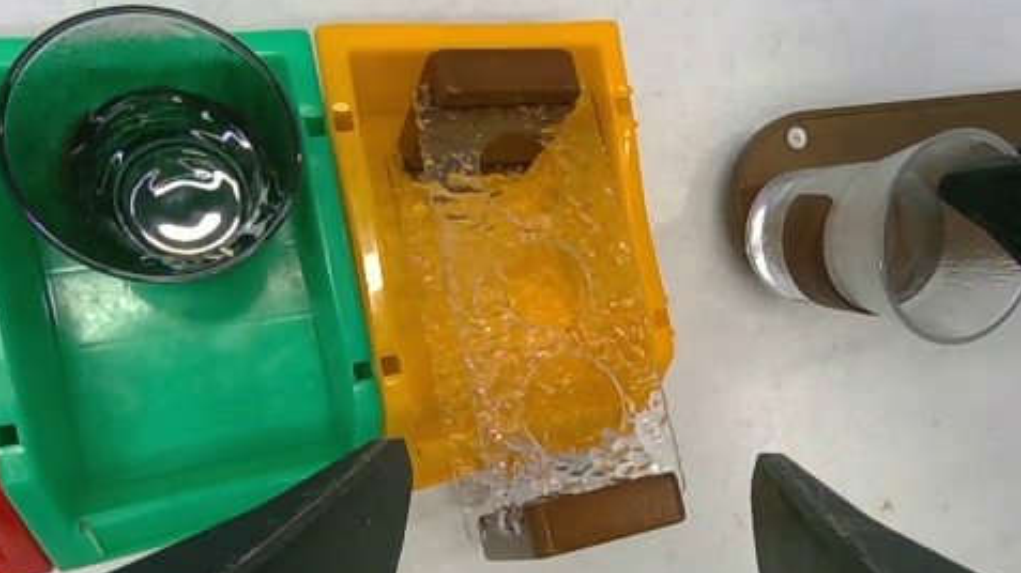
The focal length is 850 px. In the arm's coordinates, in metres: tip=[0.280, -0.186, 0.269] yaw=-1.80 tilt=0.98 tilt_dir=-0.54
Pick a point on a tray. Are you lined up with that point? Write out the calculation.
Tray: at (155, 411)
Going straight down, the gripper lands at: (405, 425)
Offset right in the picture ≈ -0.090 m
Offset up in the picture ≈ 0.004 m
Picture right, in the arm's axes = (cos(yaw), sin(yaw)) = (cos(-1.80), sin(-1.80)) = (-0.227, -0.974)
Picture up, in the arm's axes = (-sin(yaw), cos(yaw)) = (0.974, -0.227)
Move = offset right × picture right + offset up × picture up = -0.090 × (-0.227, -0.974) + 0.004 × (0.974, -0.227) = (0.024, 0.087) m
Target = tip + move = (0.280, -0.186) + (0.024, 0.087) = (0.304, -0.099) m
Distance to move = √(0.024² + 0.087²) = 0.090 m
Lined up (within 0.02 m)? 0.090 ≥ 0.02, so no
